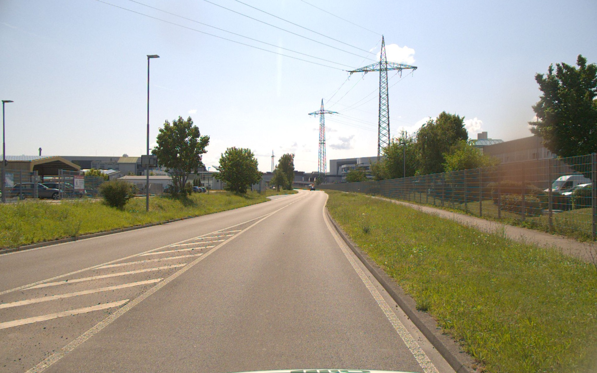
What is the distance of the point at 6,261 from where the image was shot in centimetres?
1073

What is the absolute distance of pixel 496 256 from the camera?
9276 millimetres

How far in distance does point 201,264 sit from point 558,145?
2640 centimetres

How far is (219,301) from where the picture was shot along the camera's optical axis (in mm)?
6830

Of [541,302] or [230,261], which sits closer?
[541,302]

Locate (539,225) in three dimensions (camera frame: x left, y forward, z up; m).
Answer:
(-7.34, 15.60, -1.23)

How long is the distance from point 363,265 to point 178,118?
35.3m

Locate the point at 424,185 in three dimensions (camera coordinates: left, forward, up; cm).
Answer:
(-851, 3516, -11)

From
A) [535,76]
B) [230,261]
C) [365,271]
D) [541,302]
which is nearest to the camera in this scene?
[541,302]

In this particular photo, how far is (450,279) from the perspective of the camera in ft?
23.6

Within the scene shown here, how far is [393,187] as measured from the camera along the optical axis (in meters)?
52.4

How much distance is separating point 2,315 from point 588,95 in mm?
29979

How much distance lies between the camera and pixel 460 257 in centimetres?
950

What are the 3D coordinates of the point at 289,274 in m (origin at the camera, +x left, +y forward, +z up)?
(0.25, 8.83, -1.53)

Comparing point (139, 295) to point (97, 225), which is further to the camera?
point (97, 225)

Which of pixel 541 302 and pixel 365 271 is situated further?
pixel 365 271

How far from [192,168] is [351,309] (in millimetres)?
37352

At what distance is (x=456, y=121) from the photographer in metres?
63.0

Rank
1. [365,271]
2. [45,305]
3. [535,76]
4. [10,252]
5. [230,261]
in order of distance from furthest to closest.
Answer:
1. [535,76]
2. [10,252]
3. [230,261]
4. [365,271]
5. [45,305]

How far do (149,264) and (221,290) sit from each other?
10.6 ft

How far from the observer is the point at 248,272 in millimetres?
8965

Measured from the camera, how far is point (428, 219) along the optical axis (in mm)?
18077

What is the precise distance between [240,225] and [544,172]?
11794 millimetres
